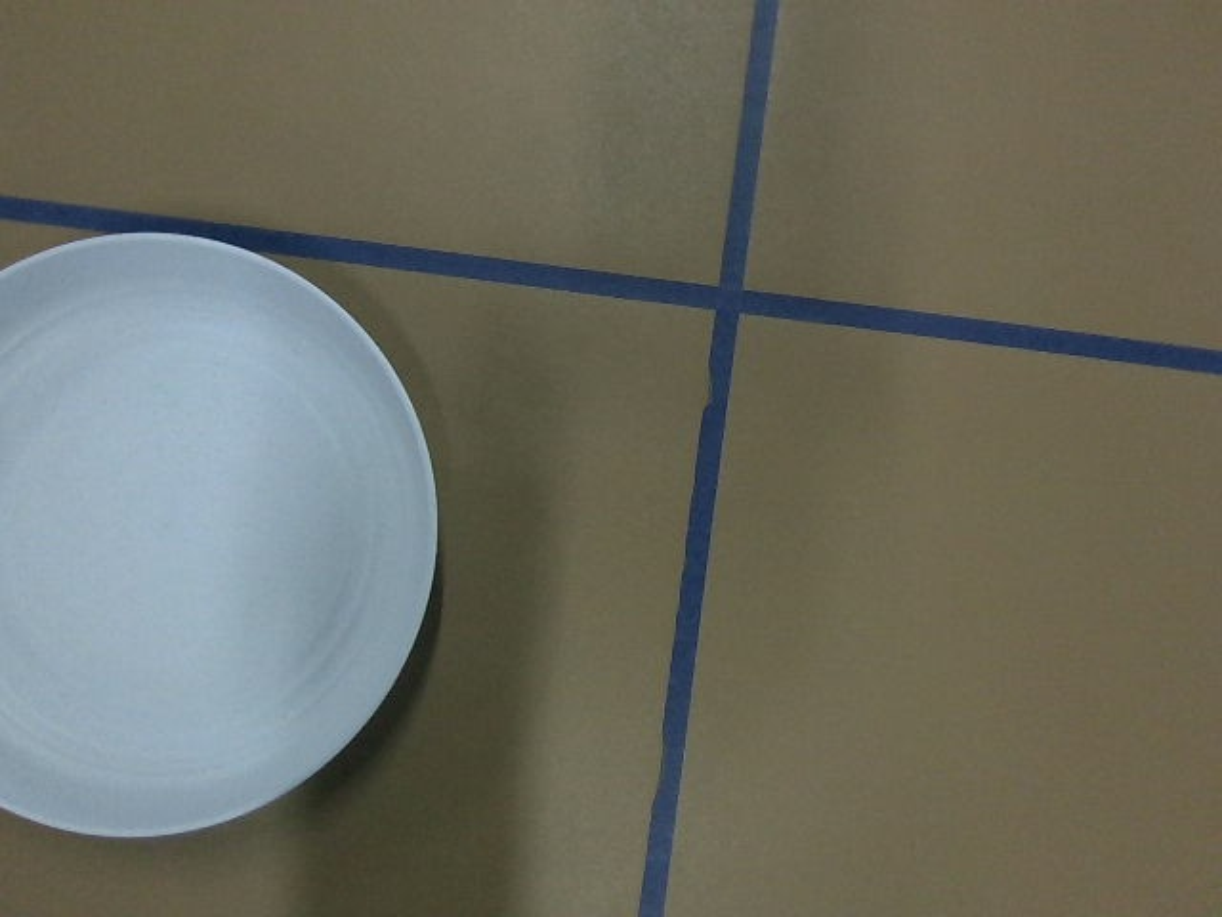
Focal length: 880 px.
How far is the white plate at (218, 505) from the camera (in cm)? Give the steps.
Actual size ~ 22.0 cm
Edge pixels: (218, 243), (218, 822)
Size in pixels = 822 - 243 = 579 px
Distance from the camera = focal length * actual size / size in pixels = 880 * 22.0 / 579 = 33.4 cm
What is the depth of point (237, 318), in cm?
35.6
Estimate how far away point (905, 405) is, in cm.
36.5
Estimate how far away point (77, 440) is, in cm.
35.5
